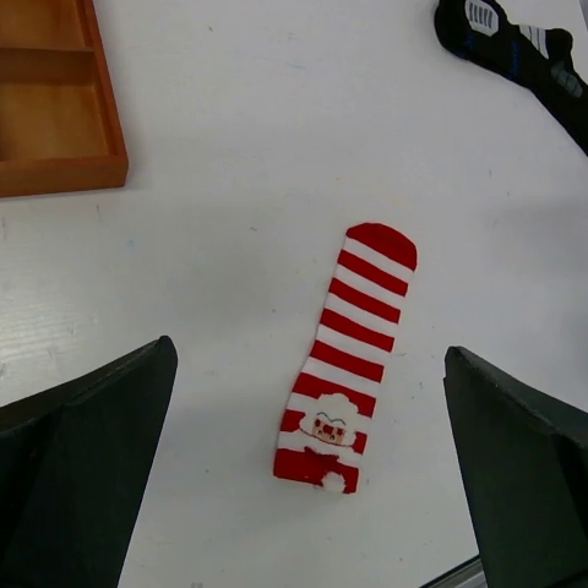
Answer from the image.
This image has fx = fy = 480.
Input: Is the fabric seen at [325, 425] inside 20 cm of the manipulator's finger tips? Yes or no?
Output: No
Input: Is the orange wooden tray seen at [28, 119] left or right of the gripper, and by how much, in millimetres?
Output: 222 mm left
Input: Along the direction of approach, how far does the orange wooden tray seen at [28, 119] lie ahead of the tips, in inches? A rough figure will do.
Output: 10 in
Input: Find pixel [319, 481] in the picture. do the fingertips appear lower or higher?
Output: Higher
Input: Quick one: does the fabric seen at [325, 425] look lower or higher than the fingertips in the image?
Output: Lower
